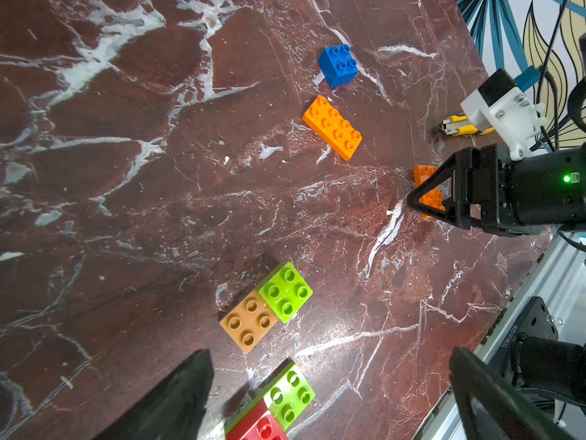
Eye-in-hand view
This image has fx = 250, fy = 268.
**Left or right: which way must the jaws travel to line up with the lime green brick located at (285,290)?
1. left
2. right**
1

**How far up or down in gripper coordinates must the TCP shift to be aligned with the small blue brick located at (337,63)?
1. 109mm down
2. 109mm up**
2

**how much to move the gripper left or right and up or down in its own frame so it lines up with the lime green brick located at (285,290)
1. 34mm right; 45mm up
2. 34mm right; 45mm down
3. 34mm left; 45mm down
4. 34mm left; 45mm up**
3

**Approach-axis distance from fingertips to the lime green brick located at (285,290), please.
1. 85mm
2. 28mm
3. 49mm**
1

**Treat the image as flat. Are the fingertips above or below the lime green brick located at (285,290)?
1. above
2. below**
2

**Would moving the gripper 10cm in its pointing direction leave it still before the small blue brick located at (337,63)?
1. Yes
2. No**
1

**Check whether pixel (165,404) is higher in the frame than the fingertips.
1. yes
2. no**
2

